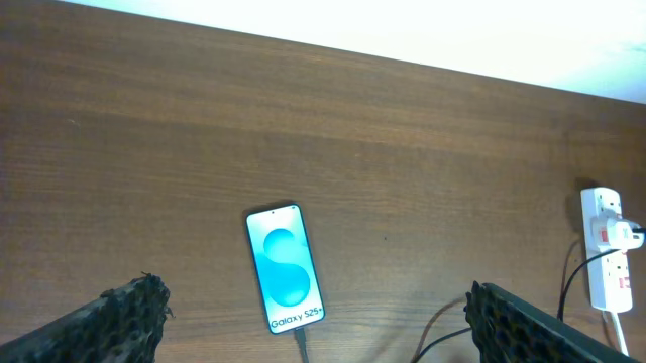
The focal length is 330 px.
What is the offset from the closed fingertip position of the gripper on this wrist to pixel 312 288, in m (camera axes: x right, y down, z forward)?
(-0.015, 0.109, 0.345)

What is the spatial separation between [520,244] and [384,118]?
311mm

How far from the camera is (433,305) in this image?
0.486 m

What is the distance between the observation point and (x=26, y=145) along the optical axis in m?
0.396

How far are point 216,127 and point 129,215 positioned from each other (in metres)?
0.158

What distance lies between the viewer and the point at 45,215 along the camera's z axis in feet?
1.273

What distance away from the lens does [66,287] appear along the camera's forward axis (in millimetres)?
379

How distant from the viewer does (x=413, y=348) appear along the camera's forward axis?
18.39 inches

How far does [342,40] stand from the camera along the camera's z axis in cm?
50.4

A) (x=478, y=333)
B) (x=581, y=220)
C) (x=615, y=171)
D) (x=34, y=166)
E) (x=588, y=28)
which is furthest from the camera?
(x=615, y=171)

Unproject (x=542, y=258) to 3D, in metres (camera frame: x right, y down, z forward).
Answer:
(0.369, 0.129, 0.549)

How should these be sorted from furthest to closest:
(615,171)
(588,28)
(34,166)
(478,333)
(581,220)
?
(615,171), (581,220), (588,28), (34,166), (478,333)

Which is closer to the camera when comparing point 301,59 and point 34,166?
point 34,166

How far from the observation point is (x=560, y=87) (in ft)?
2.050

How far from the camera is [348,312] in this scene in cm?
45.4

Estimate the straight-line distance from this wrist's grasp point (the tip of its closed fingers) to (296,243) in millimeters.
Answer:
354

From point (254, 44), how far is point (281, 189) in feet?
0.730

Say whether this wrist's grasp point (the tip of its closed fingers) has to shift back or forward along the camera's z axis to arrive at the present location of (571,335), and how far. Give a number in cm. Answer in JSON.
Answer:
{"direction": "back", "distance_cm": 2.8}

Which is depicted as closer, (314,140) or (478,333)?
(478,333)

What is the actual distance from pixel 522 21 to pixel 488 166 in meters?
0.223

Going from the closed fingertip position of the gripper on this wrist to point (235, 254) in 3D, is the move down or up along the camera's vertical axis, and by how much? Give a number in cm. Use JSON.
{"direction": "down", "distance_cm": 6.2}

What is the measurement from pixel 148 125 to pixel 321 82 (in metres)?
0.253

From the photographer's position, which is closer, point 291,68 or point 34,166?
point 34,166

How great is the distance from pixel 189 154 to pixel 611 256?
699mm

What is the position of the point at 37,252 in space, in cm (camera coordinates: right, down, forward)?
(-33.5, 8.2, 37.9)

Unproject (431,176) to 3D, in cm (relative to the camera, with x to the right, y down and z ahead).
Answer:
(17.2, -0.9, 52.5)

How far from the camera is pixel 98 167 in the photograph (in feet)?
1.348
